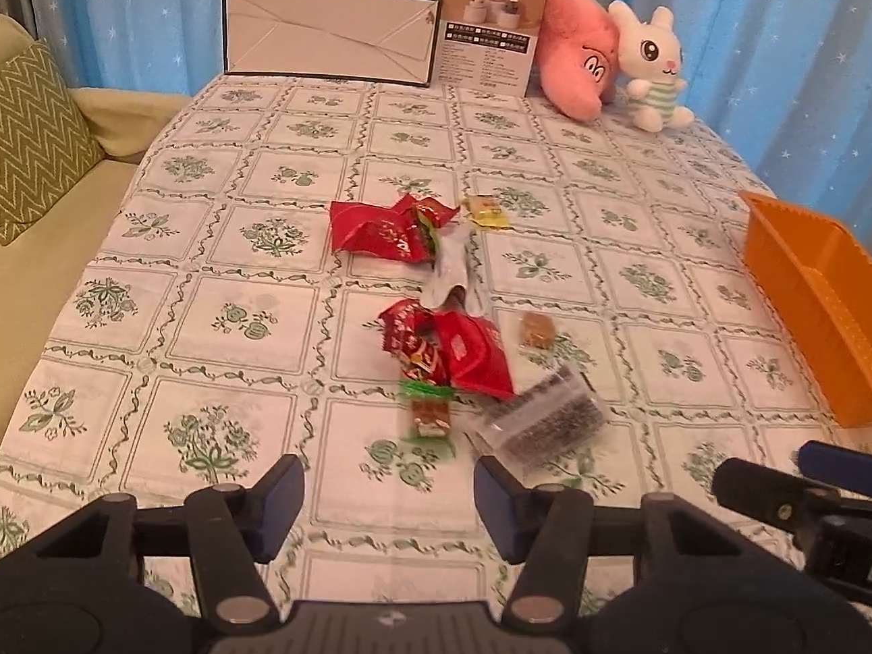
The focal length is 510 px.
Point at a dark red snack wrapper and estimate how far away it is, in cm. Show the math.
Pixel: (469, 341)
Endpoints: (462, 313), (484, 393)
Size in pixels = √((484 − 462)² + (393 − 313)²) = 83 px
Actual size ≈ 4.9 cm
Distance from the camera = focal length × actual size ÷ size in pixels = 510 × 4.9 ÷ 83 = 30.1 cm
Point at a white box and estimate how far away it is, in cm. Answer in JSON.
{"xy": [491, 0], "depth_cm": 51.8}
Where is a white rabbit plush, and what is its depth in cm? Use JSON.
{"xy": [648, 51], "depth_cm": 52.6}
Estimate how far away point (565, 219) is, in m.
0.42
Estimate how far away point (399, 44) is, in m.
0.55
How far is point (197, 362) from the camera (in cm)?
28.4
